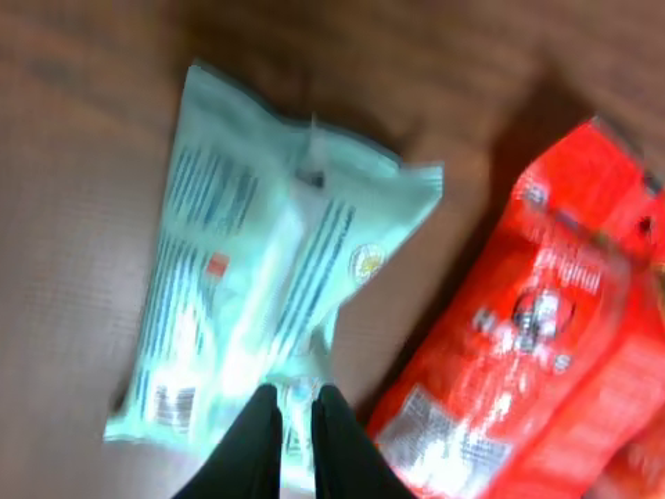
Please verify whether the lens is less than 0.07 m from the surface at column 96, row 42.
no
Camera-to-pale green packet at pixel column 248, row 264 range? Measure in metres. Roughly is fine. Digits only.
0.13
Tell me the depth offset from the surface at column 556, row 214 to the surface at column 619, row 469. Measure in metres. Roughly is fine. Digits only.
0.03
